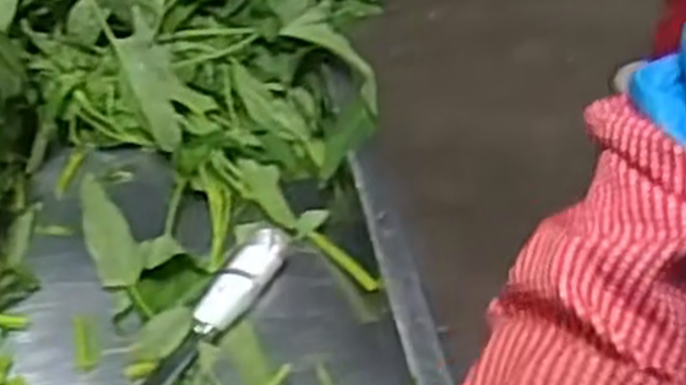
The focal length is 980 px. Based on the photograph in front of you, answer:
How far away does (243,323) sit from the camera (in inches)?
24.28

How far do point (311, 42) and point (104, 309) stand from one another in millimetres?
257

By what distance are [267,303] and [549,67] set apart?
1.195 m

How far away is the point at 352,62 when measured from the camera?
0.715 m

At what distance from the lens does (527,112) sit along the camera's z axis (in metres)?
1.650

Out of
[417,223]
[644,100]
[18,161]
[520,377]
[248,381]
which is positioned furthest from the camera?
[417,223]

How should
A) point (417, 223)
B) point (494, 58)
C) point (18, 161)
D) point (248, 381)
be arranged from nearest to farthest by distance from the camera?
point (248, 381)
point (18, 161)
point (417, 223)
point (494, 58)

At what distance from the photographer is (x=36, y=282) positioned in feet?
2.075

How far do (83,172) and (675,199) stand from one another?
0.437 meters

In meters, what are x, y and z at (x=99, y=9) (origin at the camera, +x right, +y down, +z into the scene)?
(-0.184, -0.139, 0.717)

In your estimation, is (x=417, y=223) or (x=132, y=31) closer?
(x=132, y=31)

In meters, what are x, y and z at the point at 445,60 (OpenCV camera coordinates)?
(0.162, -0.218, 1.649)

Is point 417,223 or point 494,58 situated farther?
point 494,58

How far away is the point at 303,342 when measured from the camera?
0.629m

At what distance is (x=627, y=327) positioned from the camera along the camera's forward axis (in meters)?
0.391

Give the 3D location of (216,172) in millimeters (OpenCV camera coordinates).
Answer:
(-88, -14, 677)

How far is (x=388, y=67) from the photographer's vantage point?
161.6 centimetres

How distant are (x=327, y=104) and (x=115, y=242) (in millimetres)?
194

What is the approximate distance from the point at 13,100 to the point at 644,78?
427 mm

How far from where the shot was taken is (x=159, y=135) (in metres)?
0.708

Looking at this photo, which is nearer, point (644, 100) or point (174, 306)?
point (644, 100)

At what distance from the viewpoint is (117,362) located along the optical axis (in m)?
0.596

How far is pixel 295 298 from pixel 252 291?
0.033 m
